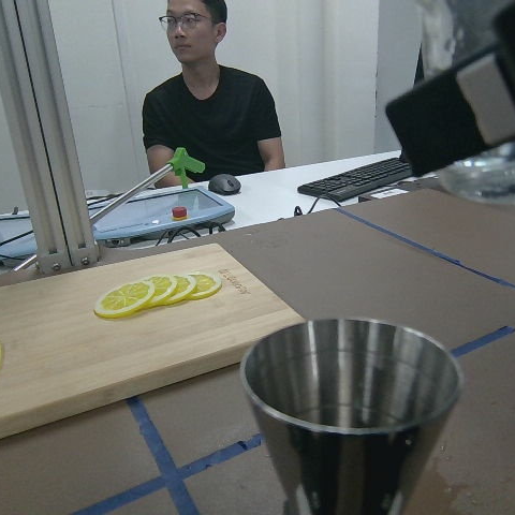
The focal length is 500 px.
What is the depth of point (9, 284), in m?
0.531
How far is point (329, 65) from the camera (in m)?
2.447
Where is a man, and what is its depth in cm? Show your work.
Pixel: (215, 112)
Edge pixels: (146, 96), (260, 79)
Size in pixels = sqrt((260 - 146)^2 + (96 - 79)^2) = 115 px
True size ≈ 39.5 cm
Distance = focal length * true size / size in pixels = 500 * 39.5 / 115 = 171.7 cm
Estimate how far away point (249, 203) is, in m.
1.201
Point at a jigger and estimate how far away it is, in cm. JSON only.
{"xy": [353, 396], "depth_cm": 13.6}
